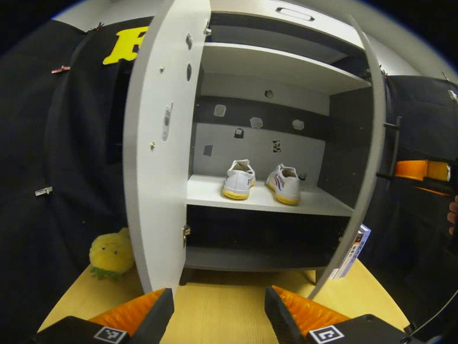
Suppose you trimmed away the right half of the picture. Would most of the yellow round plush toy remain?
Yes
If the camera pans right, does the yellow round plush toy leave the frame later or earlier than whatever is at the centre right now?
Earlier
